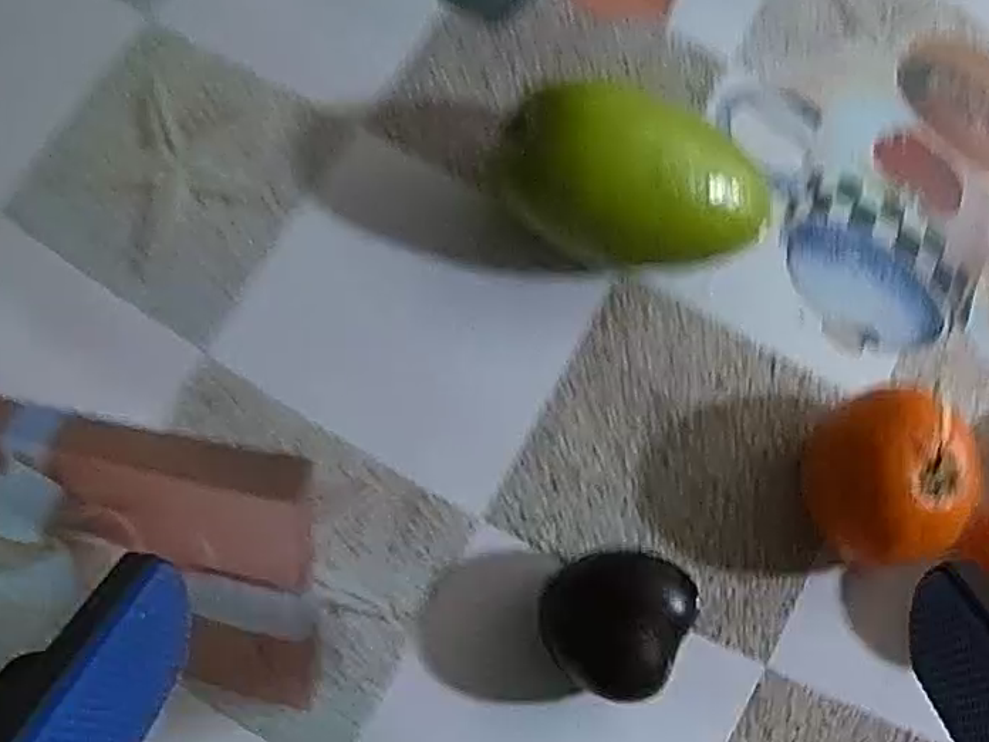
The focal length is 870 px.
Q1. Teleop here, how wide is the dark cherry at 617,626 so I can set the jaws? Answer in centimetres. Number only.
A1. 2.8

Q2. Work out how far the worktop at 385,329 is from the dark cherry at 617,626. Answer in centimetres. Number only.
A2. 7.7

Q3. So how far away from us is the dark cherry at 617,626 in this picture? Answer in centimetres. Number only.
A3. 14.7

